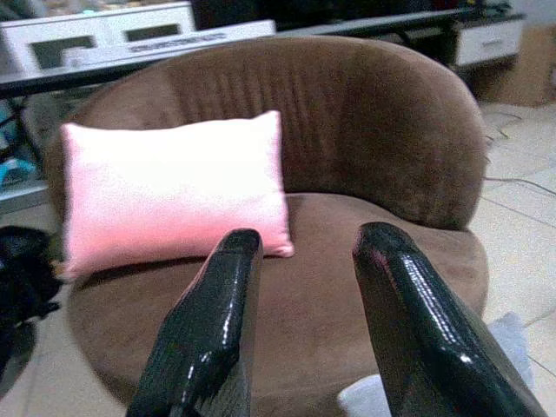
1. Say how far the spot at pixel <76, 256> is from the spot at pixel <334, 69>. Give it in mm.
651 millimetres
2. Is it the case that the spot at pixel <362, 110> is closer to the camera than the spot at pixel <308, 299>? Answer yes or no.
no
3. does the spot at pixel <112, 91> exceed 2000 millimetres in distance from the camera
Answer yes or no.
no
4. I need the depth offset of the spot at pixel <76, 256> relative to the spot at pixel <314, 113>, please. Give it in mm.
-227 millimetres
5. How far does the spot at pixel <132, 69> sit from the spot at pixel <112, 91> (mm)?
152 millimetres
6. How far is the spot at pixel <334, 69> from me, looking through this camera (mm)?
810 millimetres
